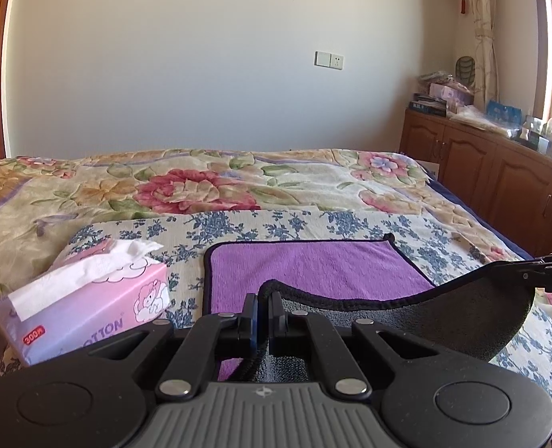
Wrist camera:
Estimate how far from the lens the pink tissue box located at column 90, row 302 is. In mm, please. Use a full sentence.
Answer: In camera coordinates, the pink tissue box located at column 90, row 302 has a depth of 188 mm.
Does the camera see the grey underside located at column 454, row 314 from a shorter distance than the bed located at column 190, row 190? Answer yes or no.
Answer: Yes.
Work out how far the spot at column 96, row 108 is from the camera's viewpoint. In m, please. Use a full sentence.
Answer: The distance between the lens and the spot at column 96, row 108 is 1.314 m.
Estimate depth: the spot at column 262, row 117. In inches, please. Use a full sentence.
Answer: Looking through the camera, the spot at column 262, row 117 is about 62.3 in away.
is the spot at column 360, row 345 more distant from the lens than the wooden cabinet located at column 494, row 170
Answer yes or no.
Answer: No.
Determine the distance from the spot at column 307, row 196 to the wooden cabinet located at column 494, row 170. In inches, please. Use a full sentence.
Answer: The direct distance between the spot at column 307, row 196 and the wooden cabinet located at column 494, row 170 works out to 42.4 in.
